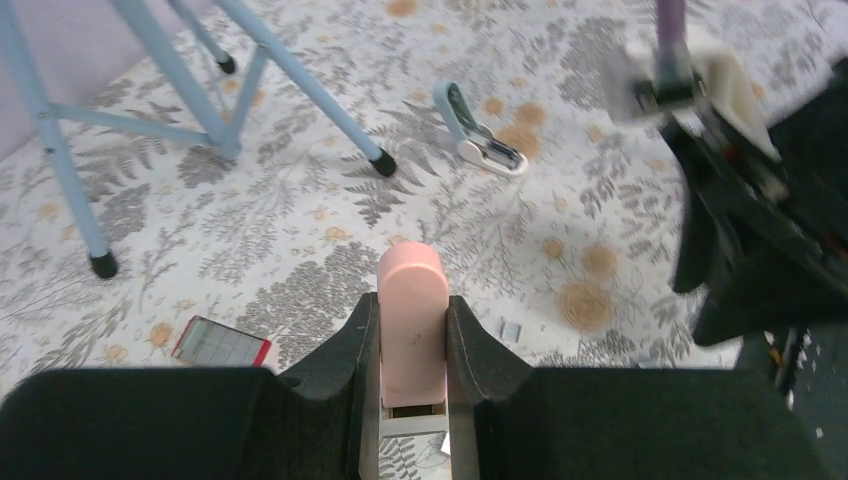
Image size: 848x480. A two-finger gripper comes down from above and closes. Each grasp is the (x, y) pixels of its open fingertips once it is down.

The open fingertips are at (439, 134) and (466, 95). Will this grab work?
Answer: Yes

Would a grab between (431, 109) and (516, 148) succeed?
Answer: Yes

